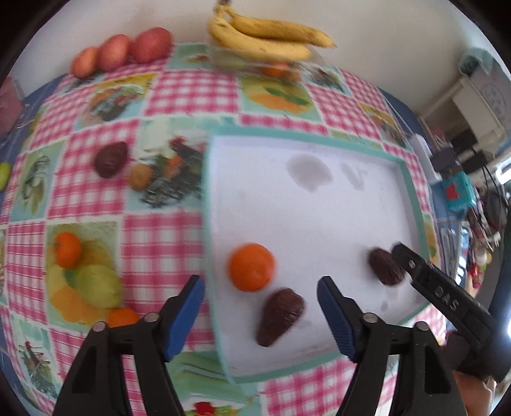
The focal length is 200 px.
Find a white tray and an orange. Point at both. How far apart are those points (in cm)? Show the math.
White tray: at (265, 195), depth ≈ 19.3 cm
Orange: at (251, 265), depth ≈ 14.2 cm
Gap across the image ≈ 6.0 cm
Depth gap = 19.3 − 14.2 = 5.1 cm
Straight-line distance = √(gap across the image² + depth gap²) = √(6.0² + 5.1²) = 7.9 cm
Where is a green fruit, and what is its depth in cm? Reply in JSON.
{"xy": [98, 285], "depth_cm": 10.8}
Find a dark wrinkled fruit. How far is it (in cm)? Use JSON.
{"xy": [284, 307], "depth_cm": 14.3}
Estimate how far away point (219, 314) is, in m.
0.156
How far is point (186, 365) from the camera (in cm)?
13.6
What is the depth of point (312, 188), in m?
0.210
